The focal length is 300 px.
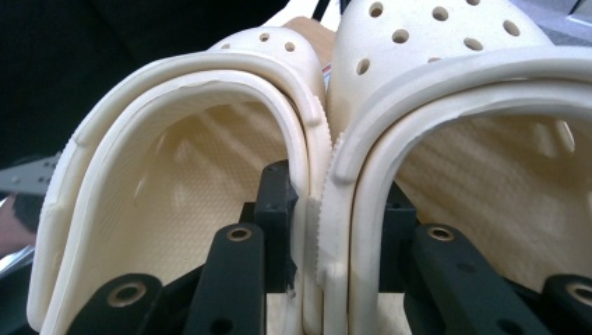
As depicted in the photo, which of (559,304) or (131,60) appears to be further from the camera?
(131,60)

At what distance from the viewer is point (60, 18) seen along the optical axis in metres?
0.839

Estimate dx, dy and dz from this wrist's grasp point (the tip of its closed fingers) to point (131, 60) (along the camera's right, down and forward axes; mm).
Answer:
(-565, -369, 913)

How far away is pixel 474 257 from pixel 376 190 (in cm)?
2.5

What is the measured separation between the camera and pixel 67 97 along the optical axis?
98.8 centimetres

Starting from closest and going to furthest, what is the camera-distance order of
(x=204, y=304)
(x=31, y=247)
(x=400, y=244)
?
(x=204, y=304) → (x=400, y=244) → (x=31, y=247)

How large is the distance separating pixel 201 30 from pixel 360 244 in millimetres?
1195

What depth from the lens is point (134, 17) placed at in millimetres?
934

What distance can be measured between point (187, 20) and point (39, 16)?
0.402 metres

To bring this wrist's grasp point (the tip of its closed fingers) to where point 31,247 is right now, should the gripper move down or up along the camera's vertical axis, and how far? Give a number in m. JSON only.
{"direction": "down", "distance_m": 0.087}

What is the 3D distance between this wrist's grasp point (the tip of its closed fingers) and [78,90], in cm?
117.1

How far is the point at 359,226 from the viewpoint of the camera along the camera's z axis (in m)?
0.076

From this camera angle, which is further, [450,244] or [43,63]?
[43,63]

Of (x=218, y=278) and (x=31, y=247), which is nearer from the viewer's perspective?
(x=218, y=278)

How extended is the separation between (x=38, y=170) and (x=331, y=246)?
392 millimetres

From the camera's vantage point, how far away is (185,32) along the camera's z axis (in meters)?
1.062

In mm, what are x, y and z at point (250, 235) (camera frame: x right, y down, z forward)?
(-11, 16, 71)

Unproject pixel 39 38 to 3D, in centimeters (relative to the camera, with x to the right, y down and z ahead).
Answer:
(-71.3, -36.0, 84.2)

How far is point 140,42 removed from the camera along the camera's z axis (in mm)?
996

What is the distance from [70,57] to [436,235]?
3.832 ft

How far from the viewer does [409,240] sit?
76 mm

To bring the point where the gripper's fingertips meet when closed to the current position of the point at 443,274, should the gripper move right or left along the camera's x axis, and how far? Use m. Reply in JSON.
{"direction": "right", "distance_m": 0.020}

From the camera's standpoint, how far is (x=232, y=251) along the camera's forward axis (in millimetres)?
66

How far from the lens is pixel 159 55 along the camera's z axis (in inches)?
41.89

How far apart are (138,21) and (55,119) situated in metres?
0.434

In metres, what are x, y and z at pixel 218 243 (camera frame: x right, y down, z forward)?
(-0.017, 0.017, 0.068)

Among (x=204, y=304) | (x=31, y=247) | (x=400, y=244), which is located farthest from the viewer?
(x=31, y=247)
